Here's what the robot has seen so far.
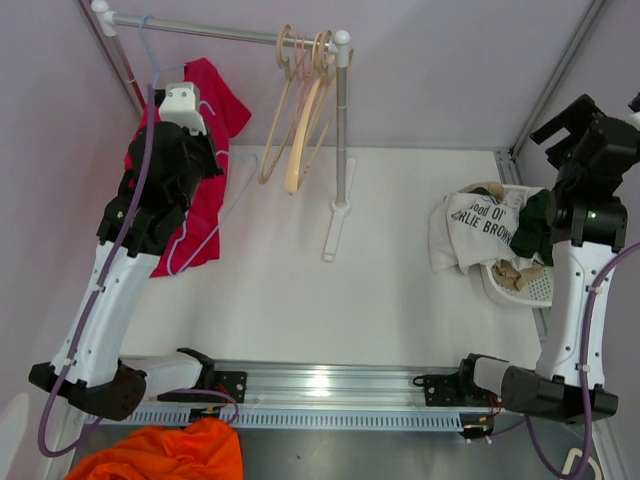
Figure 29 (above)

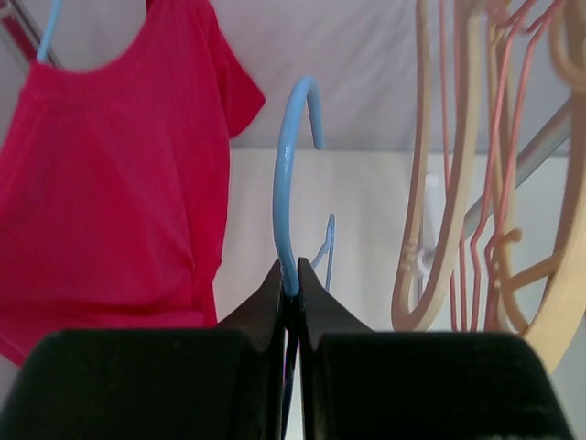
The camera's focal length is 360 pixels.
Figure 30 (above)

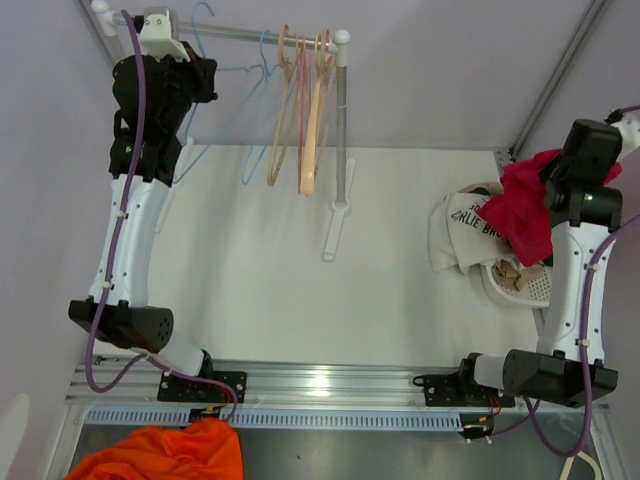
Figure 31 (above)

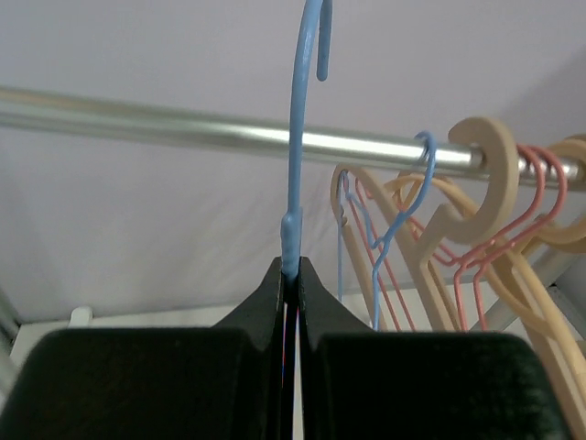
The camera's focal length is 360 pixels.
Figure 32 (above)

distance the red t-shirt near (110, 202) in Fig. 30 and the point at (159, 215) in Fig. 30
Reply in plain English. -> 0.082 meters or so.
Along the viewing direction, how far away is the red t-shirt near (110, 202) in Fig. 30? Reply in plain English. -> It's 0.301 meters away.
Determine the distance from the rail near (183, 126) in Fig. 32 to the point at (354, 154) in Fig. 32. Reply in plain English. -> That's roughly 0.091 meters.
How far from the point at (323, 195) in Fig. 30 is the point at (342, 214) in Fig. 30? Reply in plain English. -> It comes to 0.052 meters.
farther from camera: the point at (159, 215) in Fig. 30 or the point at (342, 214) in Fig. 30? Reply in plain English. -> It would be the point at (342, 214) in Fig. 30.
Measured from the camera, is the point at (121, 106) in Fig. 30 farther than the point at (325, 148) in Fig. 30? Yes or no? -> No.
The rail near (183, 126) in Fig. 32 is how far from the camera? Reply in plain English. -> Approximately 0.181 meters.
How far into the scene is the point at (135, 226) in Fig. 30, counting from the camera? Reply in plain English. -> It's roughly 0.340 meters from the lens.
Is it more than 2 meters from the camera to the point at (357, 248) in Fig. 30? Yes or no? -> No.
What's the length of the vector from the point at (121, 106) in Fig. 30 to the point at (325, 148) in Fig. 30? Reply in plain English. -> Approximately 0.485 meters.
